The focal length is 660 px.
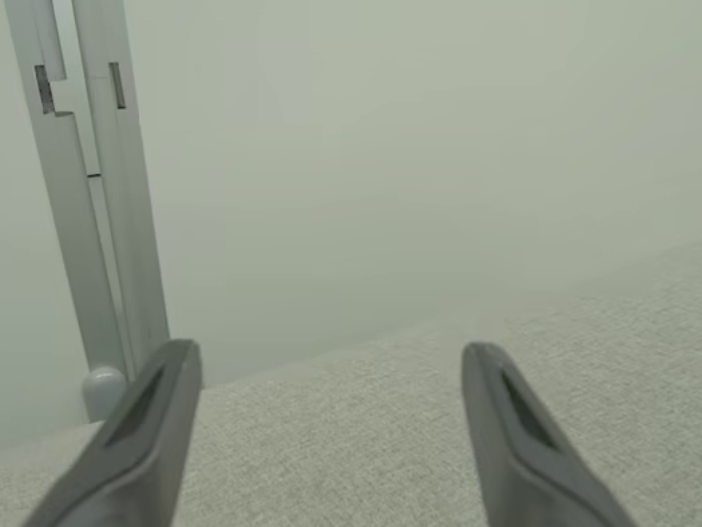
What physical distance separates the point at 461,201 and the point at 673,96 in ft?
1.097

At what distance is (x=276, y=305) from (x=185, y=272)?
0.101 metres

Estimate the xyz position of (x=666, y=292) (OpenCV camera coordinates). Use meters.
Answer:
(0.199, 0.019, 0.422)

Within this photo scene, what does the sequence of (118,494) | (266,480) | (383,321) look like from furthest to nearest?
(383,321) > (266,480) > (118,494)

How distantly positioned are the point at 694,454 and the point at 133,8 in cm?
46.9

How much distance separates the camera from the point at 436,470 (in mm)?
247

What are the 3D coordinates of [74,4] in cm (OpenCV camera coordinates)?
(-20.2, -18.9, 48.3)

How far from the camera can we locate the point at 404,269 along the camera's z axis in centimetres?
71.1

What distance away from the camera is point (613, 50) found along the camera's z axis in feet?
2.529

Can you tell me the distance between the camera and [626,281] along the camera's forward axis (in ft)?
1.451

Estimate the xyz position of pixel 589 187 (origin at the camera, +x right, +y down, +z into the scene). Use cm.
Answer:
(28.9, -9.0, 82.3)

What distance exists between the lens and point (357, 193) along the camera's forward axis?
2.139 feet

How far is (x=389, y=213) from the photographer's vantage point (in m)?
0.678

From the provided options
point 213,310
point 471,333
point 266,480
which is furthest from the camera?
point 213,310

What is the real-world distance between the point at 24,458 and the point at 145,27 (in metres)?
0.354

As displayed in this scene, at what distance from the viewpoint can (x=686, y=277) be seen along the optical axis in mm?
445

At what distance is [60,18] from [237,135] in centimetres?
16.1

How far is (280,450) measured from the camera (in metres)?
0.265

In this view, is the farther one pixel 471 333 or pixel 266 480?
pixel 471 333

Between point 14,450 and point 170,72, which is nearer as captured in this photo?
point 14,450

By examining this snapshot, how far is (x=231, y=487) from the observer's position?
24.1 centimetres

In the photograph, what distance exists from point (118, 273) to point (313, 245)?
18.8 centimetres

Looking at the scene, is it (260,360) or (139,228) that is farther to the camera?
(260,360)
